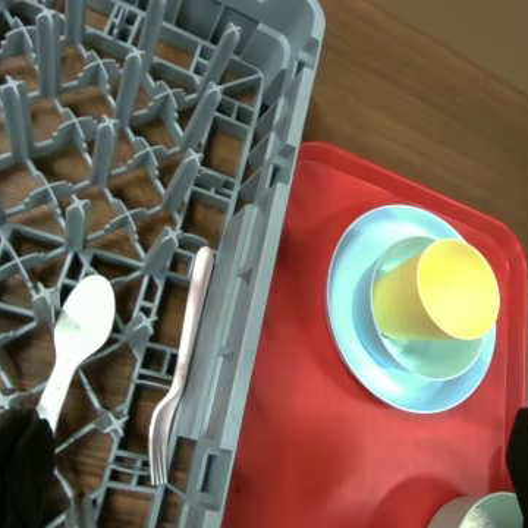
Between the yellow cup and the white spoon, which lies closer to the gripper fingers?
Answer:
the white spoon
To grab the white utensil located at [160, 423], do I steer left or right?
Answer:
left
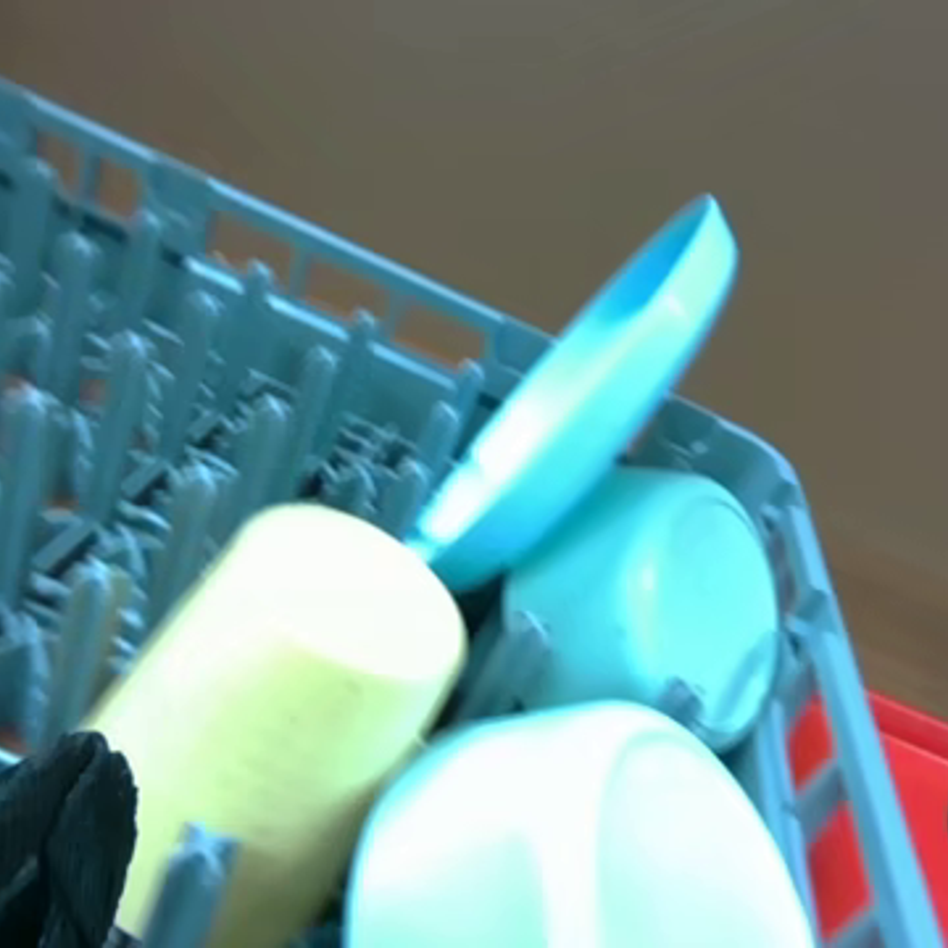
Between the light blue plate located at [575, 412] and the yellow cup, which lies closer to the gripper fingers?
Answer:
the yellow cup
